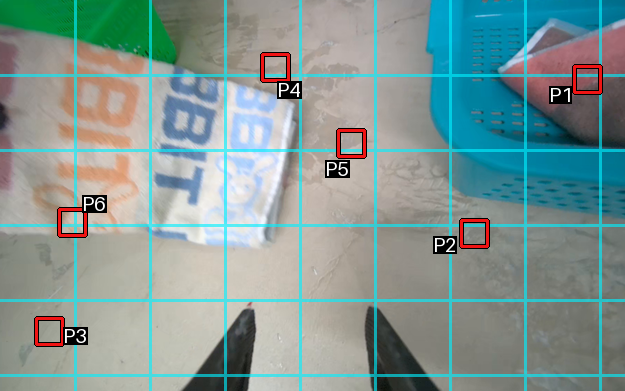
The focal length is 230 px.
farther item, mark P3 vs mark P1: Mark P3
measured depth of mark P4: 29.4cm
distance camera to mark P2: 17.9cm
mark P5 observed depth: 23.0cm
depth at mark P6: 18.0cm
